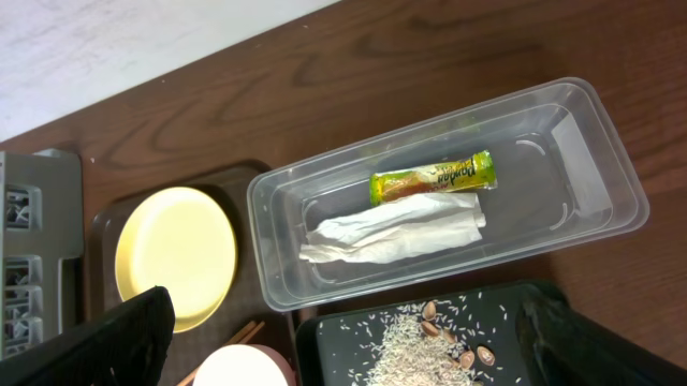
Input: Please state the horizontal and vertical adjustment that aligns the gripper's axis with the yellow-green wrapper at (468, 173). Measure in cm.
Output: Right by 13.2 cm / down by 6.2 cm
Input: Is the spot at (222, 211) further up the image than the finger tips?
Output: Yes
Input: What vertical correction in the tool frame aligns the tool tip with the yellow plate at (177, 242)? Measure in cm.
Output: Down by 18.9 cm
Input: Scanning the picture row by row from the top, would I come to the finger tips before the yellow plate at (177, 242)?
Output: No
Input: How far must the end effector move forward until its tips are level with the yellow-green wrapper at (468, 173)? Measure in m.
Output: 0.268 m
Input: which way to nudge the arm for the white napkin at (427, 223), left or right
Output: Right
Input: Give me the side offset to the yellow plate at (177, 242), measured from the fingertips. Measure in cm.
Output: Left by 22.4 cm
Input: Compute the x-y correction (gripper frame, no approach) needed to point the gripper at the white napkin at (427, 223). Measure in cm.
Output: Right by 8.8 cm / down by 10.7 cm
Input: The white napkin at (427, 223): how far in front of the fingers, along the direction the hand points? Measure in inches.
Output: 9.5 in
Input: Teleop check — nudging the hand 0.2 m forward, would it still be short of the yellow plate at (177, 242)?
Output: Yes
